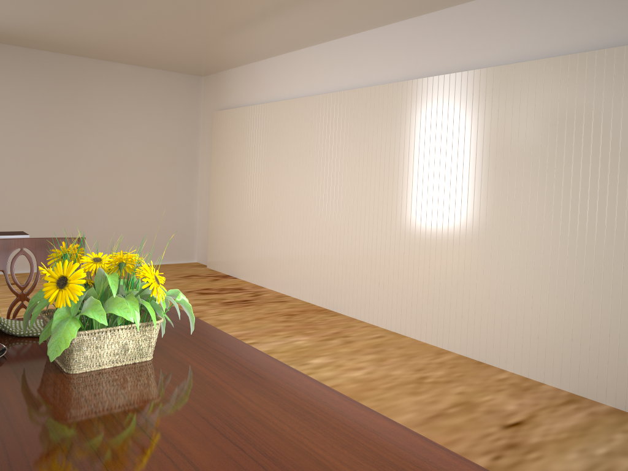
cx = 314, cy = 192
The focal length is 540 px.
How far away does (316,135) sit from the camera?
5067mm

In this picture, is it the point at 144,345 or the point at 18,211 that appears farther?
the point at 18,211

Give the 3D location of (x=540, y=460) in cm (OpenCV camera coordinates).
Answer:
(97, 114, 231)

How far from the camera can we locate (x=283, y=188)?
18.0 ft

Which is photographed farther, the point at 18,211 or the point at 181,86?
the point at 181,86

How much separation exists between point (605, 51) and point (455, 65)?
1.09m

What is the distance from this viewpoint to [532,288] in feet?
10.9

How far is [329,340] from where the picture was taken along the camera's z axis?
154 inches

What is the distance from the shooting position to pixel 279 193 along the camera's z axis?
5.52 metres

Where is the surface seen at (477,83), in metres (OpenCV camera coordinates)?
(1.10, -0.73, 3.66)

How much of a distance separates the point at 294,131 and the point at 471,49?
2068mm

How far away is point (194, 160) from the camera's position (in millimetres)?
7128

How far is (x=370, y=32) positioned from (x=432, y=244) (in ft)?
6.22

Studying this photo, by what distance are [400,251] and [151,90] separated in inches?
161

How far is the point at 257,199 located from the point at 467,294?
111 inches

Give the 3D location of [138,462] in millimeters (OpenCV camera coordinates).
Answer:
(-234, 362, 725)

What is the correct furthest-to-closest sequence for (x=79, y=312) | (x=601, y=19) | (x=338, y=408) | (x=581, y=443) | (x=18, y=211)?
(x=18, y=211) > (x=601, y=19) > (x=581, y=443) > (x=79, y=312) > (x=338, y=408)

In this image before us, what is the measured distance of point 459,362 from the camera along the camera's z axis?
3550 millimetres

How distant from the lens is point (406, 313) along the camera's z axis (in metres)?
4.12

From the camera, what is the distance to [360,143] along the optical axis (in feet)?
15.0

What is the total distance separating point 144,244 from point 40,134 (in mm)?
1755

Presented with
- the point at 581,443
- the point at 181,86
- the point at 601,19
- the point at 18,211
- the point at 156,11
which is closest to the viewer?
the point at 581,443

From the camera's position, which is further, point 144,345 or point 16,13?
point 16,13
